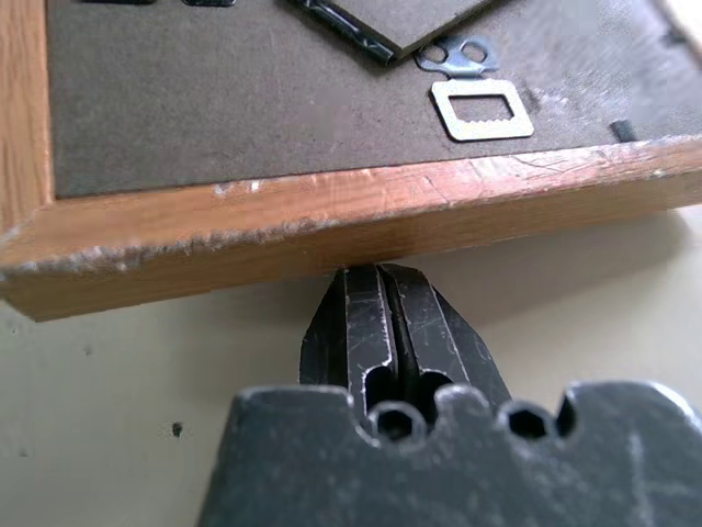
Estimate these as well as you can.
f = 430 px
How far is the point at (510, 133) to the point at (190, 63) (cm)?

7.4 centimeters

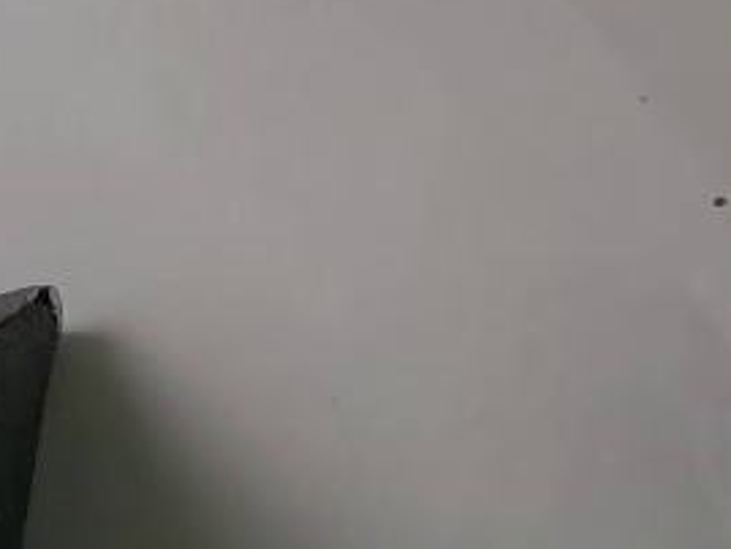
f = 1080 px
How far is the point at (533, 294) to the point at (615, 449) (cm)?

1.8 centimeters

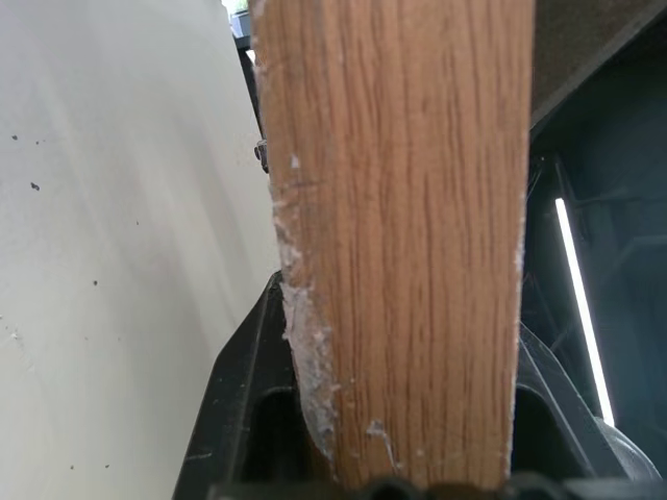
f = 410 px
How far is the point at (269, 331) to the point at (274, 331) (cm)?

0.1 centimeters

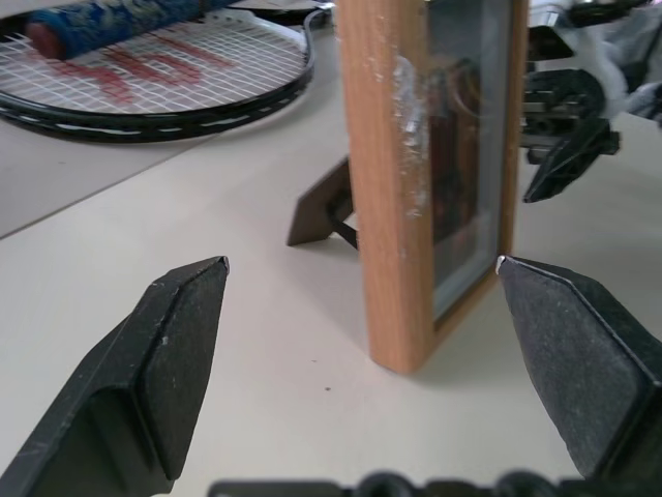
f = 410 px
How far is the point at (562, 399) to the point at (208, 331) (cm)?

7.2 centimeters

